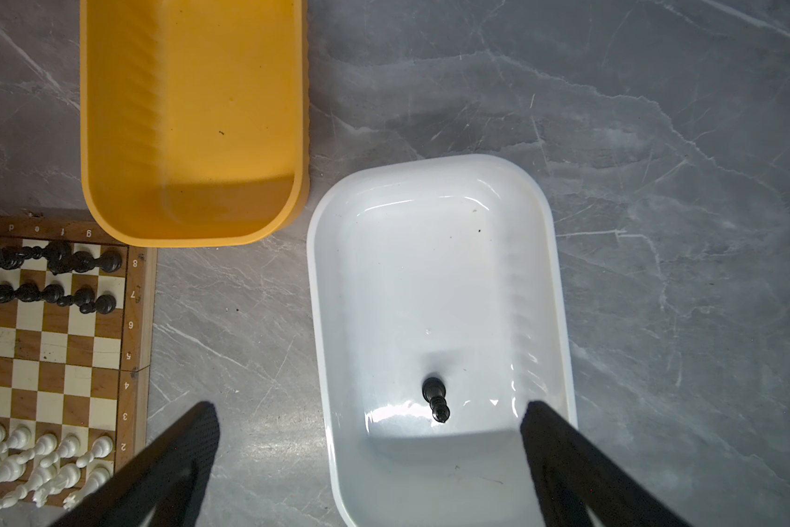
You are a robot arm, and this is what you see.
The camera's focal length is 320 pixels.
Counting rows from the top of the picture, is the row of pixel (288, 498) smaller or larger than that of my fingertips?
larger
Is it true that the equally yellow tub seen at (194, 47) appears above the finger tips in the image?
yes
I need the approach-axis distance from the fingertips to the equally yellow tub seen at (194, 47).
27.1 cm
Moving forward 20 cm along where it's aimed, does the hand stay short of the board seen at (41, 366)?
no
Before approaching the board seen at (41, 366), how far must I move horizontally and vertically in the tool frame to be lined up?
left: 29.1 cm and down: 13.8 cm
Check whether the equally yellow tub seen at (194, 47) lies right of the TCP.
no
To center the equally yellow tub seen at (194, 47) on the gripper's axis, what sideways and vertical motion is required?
left: 15.5 cm and up: 10.3 cm
